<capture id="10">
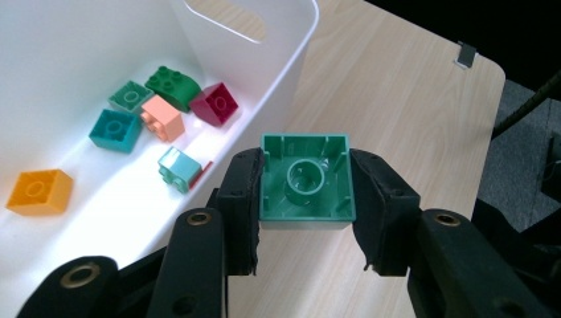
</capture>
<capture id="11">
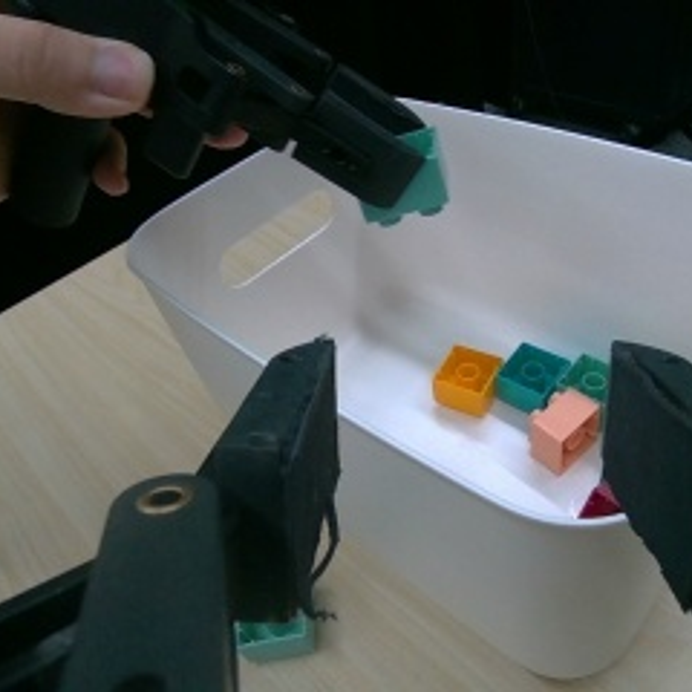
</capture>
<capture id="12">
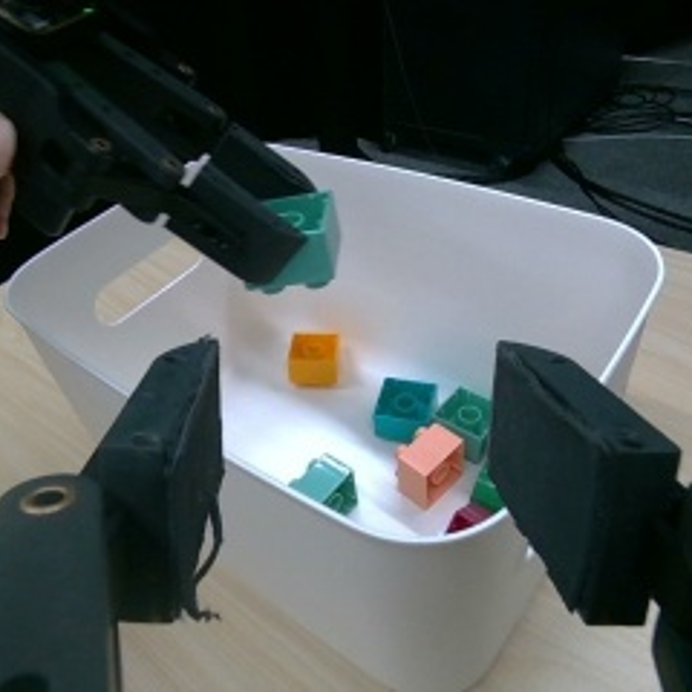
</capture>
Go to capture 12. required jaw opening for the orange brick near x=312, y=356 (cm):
3
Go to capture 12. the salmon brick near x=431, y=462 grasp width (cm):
4
